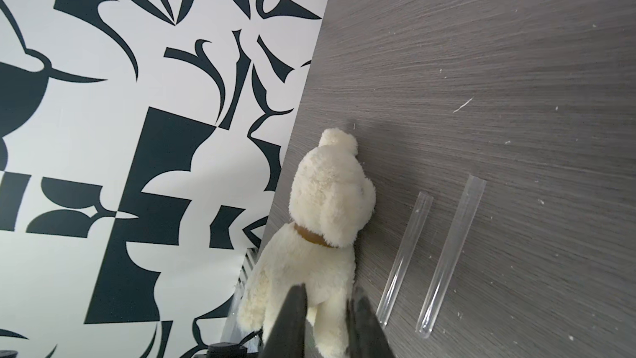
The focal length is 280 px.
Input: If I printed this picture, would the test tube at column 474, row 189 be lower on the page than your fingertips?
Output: no
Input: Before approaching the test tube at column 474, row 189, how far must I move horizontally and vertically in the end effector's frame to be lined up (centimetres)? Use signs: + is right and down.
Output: [+12.8, +7.1]
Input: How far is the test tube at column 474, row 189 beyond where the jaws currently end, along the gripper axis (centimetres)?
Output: 15.6
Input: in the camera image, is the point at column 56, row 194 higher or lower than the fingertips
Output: higher
